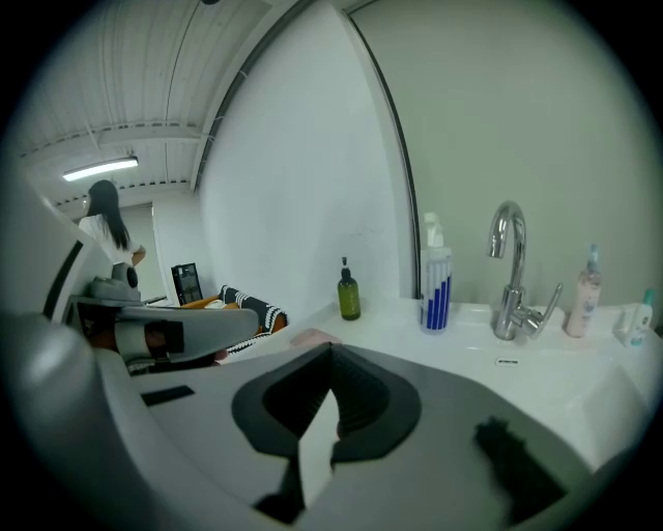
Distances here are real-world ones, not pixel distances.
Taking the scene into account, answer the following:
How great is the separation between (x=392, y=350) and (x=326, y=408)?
0.181m

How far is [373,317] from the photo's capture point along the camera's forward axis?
43.3 cm

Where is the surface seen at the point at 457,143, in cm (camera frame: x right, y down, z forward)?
(39.3, -38.9, 33.8)

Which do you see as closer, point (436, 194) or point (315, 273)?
point (436, 194)

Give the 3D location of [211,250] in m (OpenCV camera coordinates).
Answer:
(-1.861, -0.238, 2.016)

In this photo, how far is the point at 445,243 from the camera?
440 millimetres

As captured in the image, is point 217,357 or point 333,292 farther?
point 333,292

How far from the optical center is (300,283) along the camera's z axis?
701 millimetres

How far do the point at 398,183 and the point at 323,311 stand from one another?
0.456 metres

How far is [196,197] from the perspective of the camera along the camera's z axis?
2.576 m

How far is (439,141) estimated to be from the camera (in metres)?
0.370

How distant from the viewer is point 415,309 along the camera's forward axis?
37.0 centimetres

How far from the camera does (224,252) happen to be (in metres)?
1.518

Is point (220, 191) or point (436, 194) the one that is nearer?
point (436, 194)

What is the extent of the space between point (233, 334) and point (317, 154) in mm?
608

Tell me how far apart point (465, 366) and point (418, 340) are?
0.366ft

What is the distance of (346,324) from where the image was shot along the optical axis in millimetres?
431
